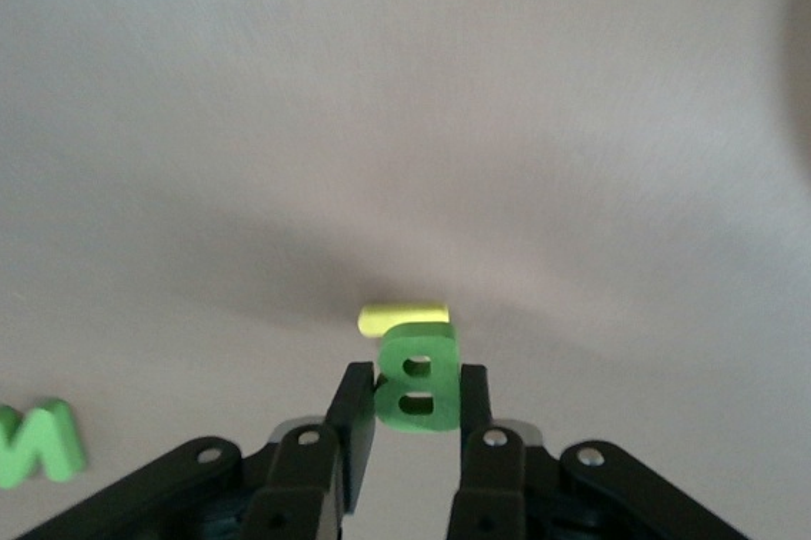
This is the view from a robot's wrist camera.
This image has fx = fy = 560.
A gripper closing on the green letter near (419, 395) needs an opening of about 1 inch.
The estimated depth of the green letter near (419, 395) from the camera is 6 inches.
